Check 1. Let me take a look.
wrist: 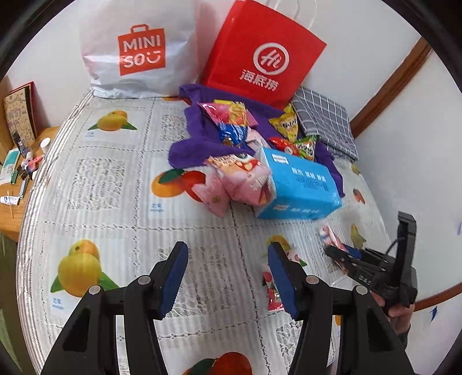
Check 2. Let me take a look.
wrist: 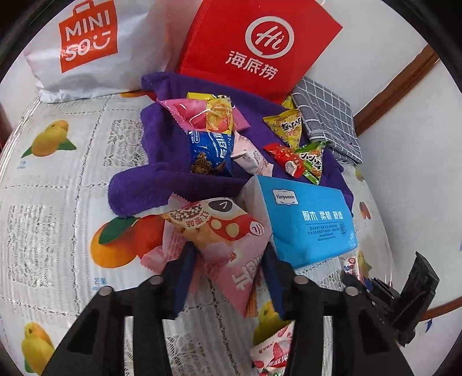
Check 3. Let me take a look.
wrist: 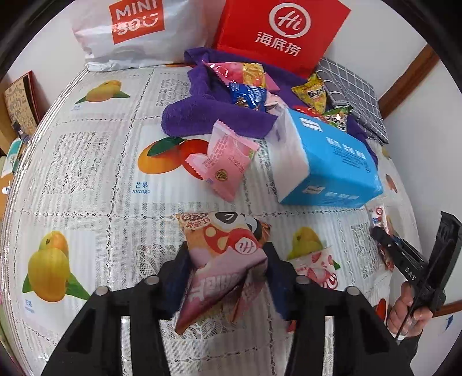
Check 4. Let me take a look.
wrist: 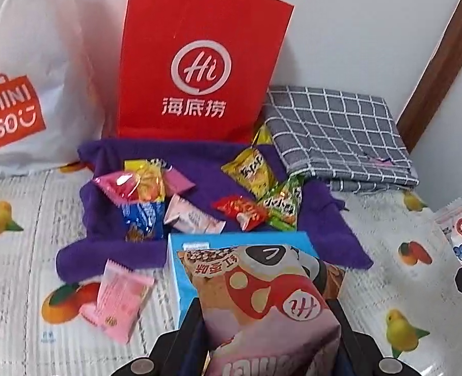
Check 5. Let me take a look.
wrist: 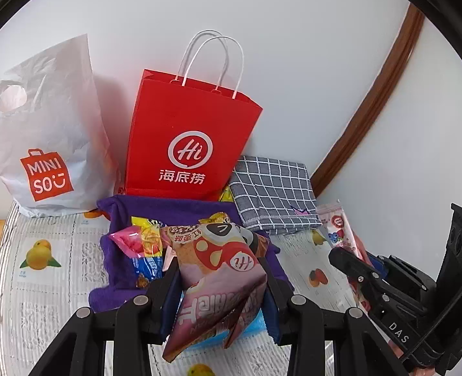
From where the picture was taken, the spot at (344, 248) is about 14.7 centimetres away.
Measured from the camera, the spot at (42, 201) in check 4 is 36.6 centimetres away.
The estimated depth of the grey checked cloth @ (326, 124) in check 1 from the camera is 46.4 centimetres.
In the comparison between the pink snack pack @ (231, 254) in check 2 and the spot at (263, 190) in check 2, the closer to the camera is the pink snack pack @ (231, 254) in check 2.
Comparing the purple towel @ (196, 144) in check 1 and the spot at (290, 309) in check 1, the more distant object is the purple towel @ (196, 144) in check 1.
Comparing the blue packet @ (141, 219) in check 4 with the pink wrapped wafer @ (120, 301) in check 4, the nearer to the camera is the pink wrapped wafer.
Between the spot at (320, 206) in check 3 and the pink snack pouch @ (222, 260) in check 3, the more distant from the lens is the spot at (320, 206) in check 3.
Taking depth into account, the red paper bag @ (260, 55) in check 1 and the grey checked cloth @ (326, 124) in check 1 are 31.6 centimetres apart.
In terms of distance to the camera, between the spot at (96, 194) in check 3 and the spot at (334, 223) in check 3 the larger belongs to the spot at (334, 223) in check 3.
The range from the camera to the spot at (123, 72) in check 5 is 29.4 centimetres.
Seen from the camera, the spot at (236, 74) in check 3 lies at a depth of 19.9 centimetres.
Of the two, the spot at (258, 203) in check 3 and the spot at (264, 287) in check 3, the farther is the spot at (258, 203) in check 3.
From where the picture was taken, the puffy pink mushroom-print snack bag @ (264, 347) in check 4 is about 7.4 centimetres away.
